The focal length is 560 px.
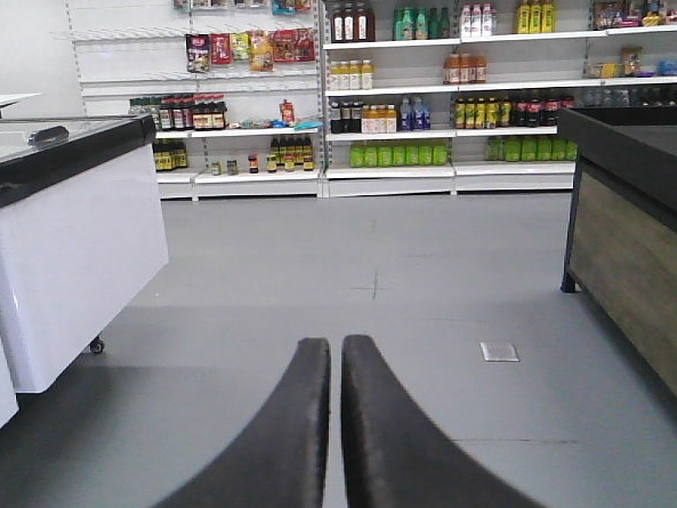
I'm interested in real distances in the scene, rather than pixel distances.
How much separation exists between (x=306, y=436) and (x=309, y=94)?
4125mm

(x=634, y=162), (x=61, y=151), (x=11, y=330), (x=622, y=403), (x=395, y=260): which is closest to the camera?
(x=11, y=330)

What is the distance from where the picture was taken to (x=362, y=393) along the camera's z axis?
0.093 m

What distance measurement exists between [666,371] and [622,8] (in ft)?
9.664

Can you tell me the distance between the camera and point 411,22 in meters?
3.565

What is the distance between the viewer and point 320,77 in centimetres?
397.1

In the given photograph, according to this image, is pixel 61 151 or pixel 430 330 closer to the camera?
pixel 61 151

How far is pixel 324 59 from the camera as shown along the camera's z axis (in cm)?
391.0

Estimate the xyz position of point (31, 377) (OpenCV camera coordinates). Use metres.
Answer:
(-0.664, 0.266, 1.229)

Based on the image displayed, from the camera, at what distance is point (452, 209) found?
3.522 m

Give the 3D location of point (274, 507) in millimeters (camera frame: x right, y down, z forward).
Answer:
(-7, 27, 62)

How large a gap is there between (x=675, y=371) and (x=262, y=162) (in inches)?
123.53

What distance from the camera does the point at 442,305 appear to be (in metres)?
2.299

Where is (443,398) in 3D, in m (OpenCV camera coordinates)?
(0.313, 0.434, 1.712)

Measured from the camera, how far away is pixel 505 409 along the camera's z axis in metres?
1.662

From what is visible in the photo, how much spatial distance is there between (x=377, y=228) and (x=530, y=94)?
1.548 meters

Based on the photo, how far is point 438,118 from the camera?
4003mm

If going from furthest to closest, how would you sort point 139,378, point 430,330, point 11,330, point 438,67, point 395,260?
point 438,67, point 395,260, point 430,330, point 139,378, point 11,330

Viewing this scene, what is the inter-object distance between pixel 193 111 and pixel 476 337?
2673 millimetres

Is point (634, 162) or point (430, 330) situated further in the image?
point (430, 330)

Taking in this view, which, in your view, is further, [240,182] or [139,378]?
[240,182]

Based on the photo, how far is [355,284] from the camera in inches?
98.70

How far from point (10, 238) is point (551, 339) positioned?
1689mm
